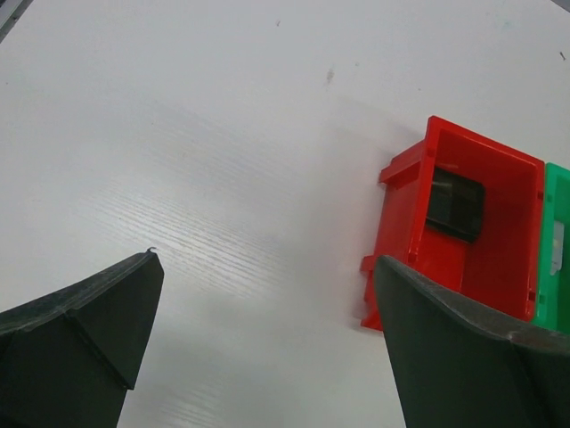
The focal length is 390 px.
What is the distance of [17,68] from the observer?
1.017ft

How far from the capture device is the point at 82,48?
0.327m

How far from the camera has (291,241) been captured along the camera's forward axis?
345 millimetres

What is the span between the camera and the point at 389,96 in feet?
1.326

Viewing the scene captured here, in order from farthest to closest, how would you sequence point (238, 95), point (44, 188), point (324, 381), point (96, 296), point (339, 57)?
point (339, 57) > point (238, 95) > point (324, 381) > point (44, 188) > point (96, 296)

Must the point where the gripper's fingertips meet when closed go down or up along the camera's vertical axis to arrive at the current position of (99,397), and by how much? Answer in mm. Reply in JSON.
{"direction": "down", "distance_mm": 30}

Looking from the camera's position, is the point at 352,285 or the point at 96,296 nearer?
the point at 96,296

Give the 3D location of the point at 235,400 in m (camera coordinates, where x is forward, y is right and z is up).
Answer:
(0.309, -0.040, -0.151)

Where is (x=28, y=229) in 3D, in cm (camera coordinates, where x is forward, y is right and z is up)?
(29.1, -19.7, -1.2)

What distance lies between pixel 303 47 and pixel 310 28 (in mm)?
24

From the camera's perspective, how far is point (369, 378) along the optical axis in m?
0.342

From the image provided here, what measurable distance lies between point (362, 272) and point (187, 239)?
160 mm

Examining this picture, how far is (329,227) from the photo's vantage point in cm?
35.8

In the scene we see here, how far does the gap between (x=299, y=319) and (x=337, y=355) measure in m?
0.047

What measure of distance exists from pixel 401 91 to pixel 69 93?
31.7 centimetres

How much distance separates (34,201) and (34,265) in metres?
0.049

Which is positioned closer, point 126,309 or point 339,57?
point 126,309

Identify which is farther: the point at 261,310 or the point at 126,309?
the point at 261,310

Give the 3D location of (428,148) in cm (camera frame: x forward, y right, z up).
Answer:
(31.2, 11.5, 5.2)

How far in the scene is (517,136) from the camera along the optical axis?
0.443 metres

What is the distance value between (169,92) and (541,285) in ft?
1.162

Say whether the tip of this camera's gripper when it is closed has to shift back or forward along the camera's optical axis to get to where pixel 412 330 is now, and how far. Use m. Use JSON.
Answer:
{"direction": "back", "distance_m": 0.044}

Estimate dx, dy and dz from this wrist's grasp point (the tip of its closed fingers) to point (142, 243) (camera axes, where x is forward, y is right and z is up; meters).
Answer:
(0.163, -0.109, -0.006)

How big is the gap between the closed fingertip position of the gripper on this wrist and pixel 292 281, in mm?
195

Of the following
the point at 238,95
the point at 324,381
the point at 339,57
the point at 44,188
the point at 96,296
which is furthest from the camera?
the point at 339,57

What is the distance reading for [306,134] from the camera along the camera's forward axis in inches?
14.55

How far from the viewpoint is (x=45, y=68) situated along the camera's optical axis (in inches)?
12.46
